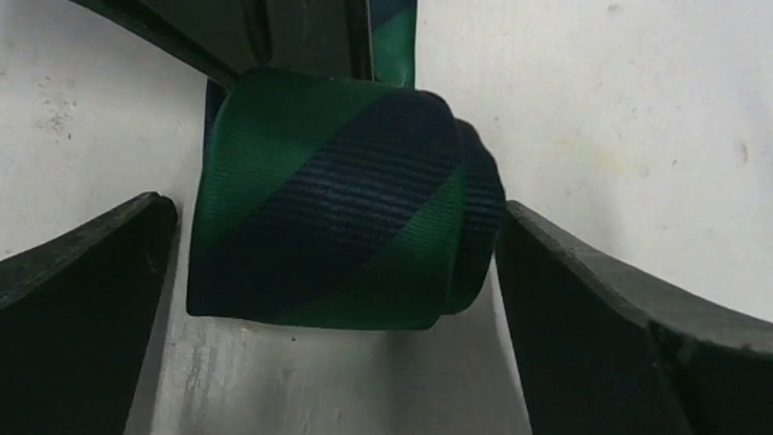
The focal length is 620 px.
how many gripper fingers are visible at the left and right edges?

Two

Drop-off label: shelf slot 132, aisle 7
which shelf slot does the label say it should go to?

Slot 132

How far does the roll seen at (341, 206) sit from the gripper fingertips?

4.3 cm.

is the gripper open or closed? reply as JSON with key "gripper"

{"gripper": "open"}

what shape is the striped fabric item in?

It's bundled into a rough cylinder, like a short roll.

